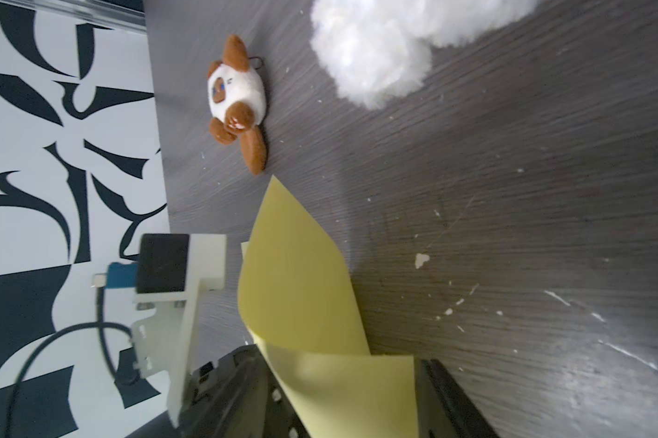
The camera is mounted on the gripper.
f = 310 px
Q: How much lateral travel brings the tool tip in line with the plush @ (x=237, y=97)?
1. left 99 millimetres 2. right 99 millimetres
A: 1
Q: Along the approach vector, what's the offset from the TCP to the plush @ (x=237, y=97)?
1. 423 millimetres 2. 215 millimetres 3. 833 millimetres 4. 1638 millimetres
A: 2
